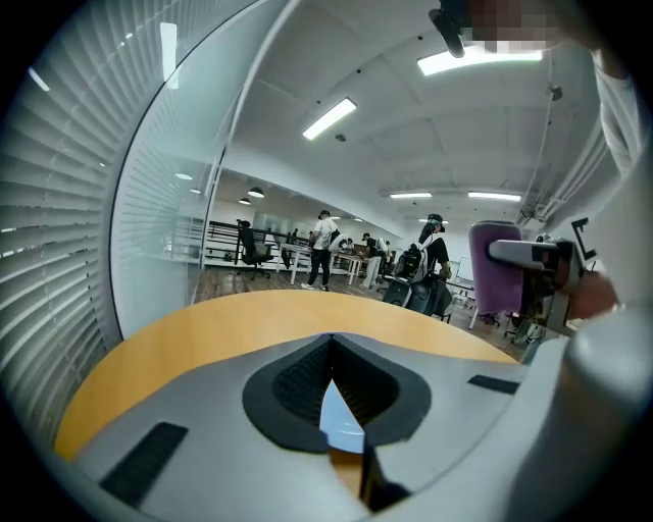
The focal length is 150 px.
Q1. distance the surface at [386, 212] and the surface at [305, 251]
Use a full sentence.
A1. The vector from the surface at [386, 212] to the surface at [305, 251] has a length of 443 cm.

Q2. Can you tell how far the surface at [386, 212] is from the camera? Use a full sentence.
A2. In camera coordinates, the surface at [386, 212] has a depth of 593 cm.

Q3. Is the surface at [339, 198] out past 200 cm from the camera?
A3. Yes

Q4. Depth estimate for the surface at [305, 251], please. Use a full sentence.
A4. The z-distance from the camera to the surface at [305, 251] is 300 cm.

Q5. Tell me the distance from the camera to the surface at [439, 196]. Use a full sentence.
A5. In this image, the depth of the surface at [439, 196] is roughly 434 cm.

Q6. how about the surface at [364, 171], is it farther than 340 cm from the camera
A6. Yes

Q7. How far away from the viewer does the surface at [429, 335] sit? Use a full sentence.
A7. Measured from the camera, the surface at [429, 335] is 44 cm away.

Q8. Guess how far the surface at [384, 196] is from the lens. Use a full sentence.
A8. From the viewpoint of this photo, the surface at [384, 196] is 547 cm away.

